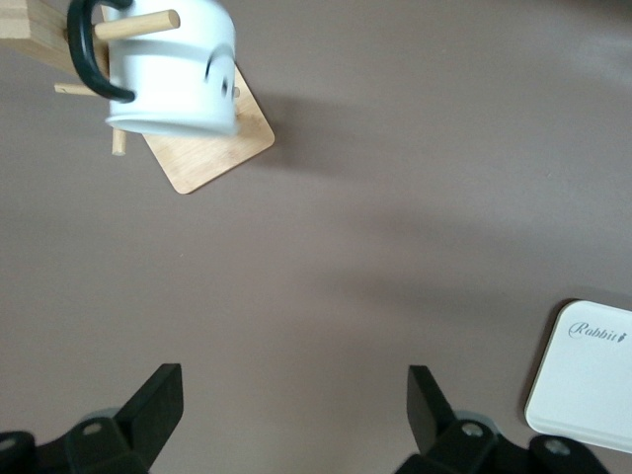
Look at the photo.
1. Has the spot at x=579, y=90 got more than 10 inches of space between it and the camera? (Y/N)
Y
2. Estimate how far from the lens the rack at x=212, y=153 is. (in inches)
21.1 inches
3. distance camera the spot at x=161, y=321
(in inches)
22.8 inches
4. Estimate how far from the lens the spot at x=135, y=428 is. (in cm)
11.5 centimetres
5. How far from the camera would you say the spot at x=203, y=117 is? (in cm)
25.4 centimetres
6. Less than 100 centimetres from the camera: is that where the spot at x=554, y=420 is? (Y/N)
Y
